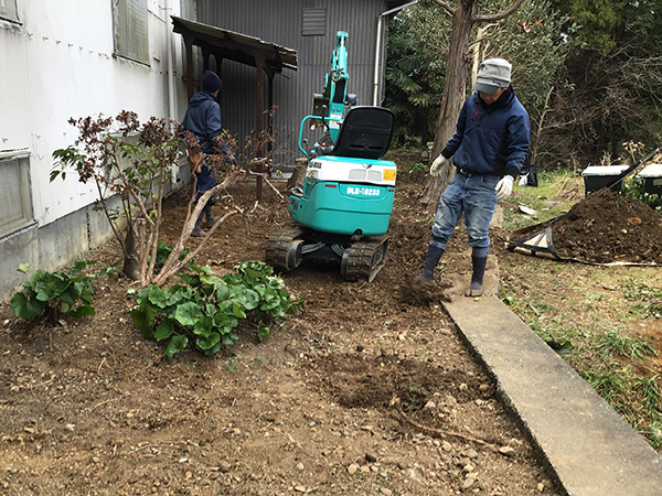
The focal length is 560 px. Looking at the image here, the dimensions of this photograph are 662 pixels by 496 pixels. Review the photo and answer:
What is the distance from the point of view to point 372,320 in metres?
4.55

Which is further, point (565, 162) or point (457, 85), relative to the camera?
point (565, 162)

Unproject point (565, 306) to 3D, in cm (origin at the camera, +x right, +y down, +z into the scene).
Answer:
(212, 53, 507)

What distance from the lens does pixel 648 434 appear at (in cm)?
309

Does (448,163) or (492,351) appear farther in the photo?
(448,163)

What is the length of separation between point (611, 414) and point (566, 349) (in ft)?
3.78

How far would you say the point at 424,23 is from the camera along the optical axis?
1758 cm

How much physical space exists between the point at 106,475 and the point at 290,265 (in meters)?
3.17

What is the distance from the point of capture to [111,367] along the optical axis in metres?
3.17

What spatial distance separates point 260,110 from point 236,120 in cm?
340

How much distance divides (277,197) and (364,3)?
19.2 feet

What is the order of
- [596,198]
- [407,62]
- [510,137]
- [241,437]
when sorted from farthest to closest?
[407,62] > [596,198] > [510,137] > [241,437]

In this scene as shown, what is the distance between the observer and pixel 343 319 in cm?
453

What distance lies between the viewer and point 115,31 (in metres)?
6.47

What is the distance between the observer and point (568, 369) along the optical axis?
3451 mm

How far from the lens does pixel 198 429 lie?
2732mm

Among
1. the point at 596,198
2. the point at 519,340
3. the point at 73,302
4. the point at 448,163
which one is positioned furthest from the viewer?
the point at 448,163

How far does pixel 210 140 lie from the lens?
6.74m

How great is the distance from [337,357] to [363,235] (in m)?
1.91

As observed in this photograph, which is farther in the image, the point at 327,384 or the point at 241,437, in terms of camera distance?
the point at 327,384

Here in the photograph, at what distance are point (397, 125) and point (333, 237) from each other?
1540cm

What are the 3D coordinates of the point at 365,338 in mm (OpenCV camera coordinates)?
(259, 679, 4191)

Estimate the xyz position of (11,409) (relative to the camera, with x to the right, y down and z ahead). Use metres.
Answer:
(-1.55, 0.78, 2.72)
